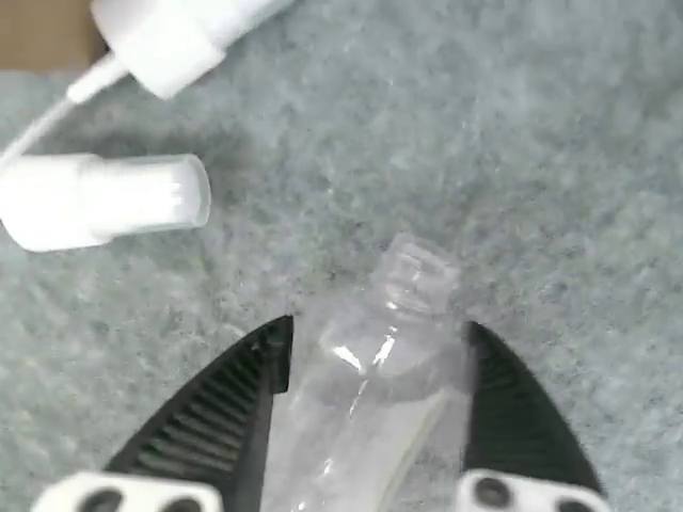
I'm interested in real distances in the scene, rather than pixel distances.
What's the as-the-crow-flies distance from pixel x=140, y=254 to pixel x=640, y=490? 188 millimeters
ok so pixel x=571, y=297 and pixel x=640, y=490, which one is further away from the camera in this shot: pixel x=640, y=490
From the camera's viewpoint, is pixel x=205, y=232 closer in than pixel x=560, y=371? yes
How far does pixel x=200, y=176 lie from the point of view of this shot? 118 millimeters
